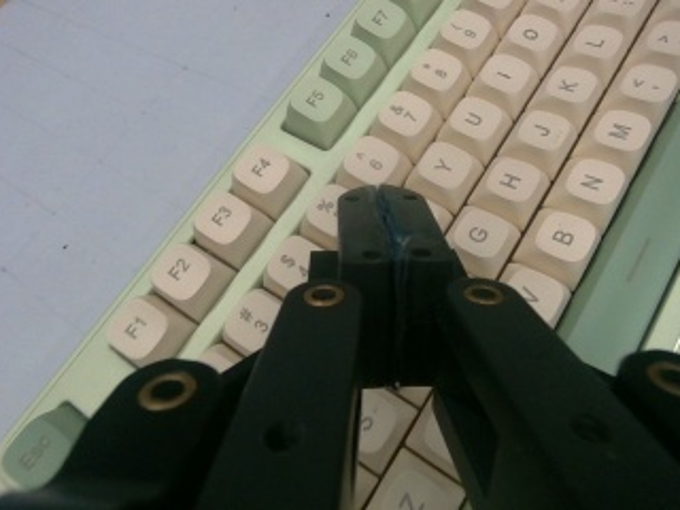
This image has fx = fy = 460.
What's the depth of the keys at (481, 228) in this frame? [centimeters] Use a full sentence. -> Seen from the camera, the keys at (481, 228) lies at a depth of 12.3cm.
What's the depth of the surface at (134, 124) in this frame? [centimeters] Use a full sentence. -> Seen from the camera, the surface at (134, 124) lies at a depth of 21.5cm.
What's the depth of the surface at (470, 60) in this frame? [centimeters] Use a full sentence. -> Seen from the camera, the surface at (470, 60) lies at a depth of 14.6cm.
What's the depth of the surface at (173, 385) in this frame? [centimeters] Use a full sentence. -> Seen from the camera, the surface at (173, 385) lies at a depth of 6.5cm.
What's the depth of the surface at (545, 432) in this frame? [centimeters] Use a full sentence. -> Seen from the camera, the surface at (545, 432) lies at a depth of 5.1cm.
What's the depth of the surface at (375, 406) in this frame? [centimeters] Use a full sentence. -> Seen from the camera, the surface at (375, 406) lies at a depth of 11.0cm.
